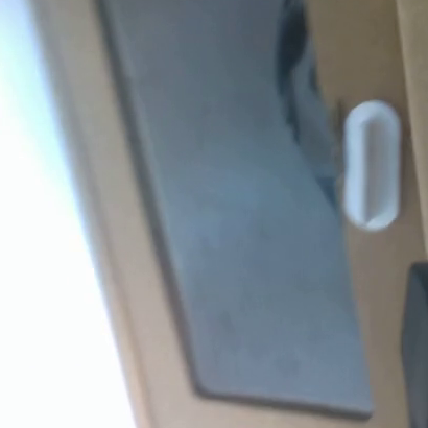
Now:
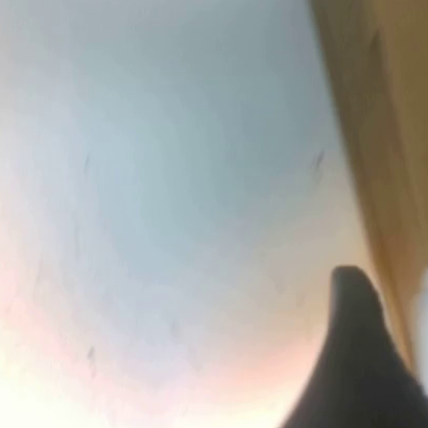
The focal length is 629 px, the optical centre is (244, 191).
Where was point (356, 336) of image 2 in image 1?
on the gripper
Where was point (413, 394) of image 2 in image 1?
on the gripper
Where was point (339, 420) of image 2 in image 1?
on the gripper
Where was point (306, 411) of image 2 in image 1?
on the gripper
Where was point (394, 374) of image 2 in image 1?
on the gripper
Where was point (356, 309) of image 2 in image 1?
on the gripper
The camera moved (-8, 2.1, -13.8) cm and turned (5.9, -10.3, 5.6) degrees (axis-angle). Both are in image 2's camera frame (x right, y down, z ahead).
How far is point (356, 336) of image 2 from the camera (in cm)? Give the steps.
Same point in image 1: it moves with the camera, so can't triangulate
Depth by eye ≈ 8.7 cm
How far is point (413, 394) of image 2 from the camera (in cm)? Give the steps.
Same point in image 1: it moves with the camera, so can't triangulate
Depth by eye ≈ 7.1 cm
